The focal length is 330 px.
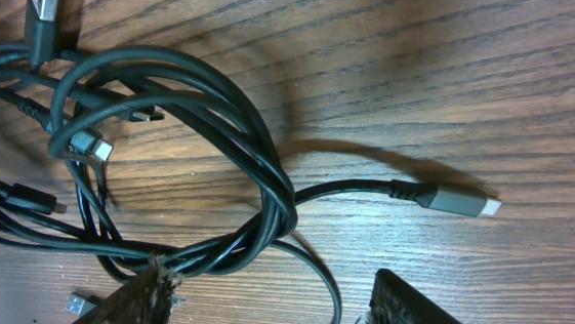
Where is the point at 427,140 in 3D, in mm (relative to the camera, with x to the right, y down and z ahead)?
(52, -8, 125)

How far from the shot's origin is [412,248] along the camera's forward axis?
15.3 cm

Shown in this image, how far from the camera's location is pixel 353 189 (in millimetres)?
139

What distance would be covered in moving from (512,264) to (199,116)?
0.145 meters

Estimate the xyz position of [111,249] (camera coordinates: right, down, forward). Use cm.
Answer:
(-9.2, 4.6, 16.9)

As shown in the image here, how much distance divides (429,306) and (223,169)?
0.103m

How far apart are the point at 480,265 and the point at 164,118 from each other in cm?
15.4

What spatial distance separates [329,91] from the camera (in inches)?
4.83

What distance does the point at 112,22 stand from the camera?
12.6 centimetres

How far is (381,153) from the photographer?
0.431ft

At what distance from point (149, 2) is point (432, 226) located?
0.144m

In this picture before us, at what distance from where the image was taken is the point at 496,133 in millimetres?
118

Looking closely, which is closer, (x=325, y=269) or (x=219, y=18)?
(x=219, y=18)

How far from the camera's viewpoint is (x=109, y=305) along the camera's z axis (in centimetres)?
6.7

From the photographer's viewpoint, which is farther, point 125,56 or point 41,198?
point 41,198

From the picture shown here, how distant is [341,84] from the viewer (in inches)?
4.74

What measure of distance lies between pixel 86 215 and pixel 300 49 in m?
0.140

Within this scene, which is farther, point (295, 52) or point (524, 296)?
point (524, 296)

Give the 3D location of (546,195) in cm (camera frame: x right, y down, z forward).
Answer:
(9.7, 1.2, 12.7)

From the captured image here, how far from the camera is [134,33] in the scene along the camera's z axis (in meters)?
0.126

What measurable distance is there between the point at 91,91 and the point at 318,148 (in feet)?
0.298

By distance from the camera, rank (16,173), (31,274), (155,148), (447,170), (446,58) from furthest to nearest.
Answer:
(31,274) → (16,173) → (155,148) → (447,170) → (446,58)

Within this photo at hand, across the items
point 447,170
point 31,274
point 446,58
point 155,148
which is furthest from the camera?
point 31,274
